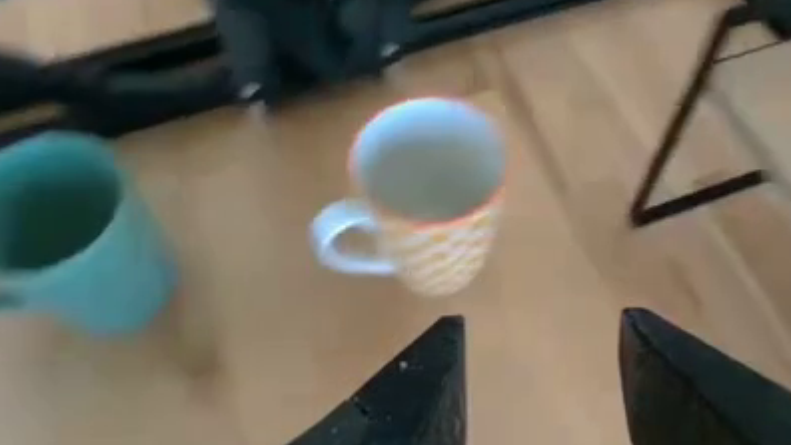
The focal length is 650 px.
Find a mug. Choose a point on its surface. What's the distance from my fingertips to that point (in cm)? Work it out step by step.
Where the fingertips would meet: pixel (533, 352), depth: about 10.9 cm
Mug: pixel (426, 154), depth: about 36.0 cm
Forward = object depth - fingertip depth = 36.0 - 10.9 = 25.1 cm
Right of the fingertips: about -3.5 cm
Down from the fingertips: about -6.7 cm
Total distance = sqrt(forward^2 + right^2 + down^2) = sqrt(25.1^2 + (-3.5)^2 + (-6.7)^2) = 26.2 cm
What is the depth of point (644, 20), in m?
0.541
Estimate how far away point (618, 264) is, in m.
0.428
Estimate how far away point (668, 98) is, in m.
0.499
